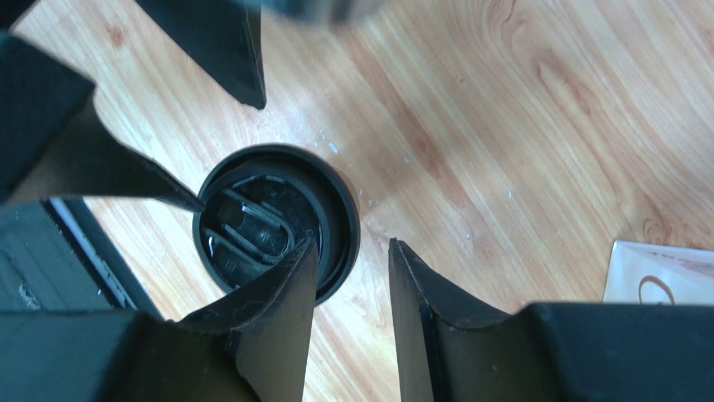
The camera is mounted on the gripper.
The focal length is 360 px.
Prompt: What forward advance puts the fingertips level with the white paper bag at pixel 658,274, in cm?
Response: Ignoring sideways offset, the white paper bag at pixel 658,274 is ahead of the fingertips along the gripper's pointing direction by 1.0cm.

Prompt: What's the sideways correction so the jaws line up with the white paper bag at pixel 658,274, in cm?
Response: Lining my fingers up with the white paper bag at pixel 658,274 takes a sideways move of 16.6cm to the right.

